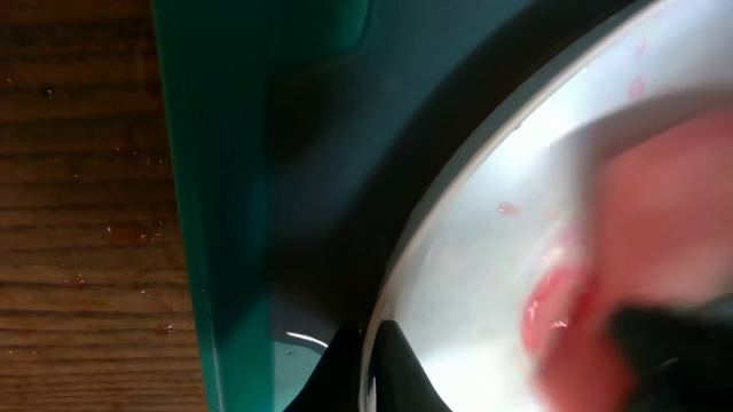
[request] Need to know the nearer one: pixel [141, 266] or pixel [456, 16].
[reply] pixel [456, 16]
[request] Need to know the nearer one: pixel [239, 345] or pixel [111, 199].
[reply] pixel [111, 199]
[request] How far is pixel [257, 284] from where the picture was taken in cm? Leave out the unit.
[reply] 8.8
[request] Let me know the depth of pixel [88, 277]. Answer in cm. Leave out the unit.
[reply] 8.5
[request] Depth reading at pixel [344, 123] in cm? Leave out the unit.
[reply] 7.1
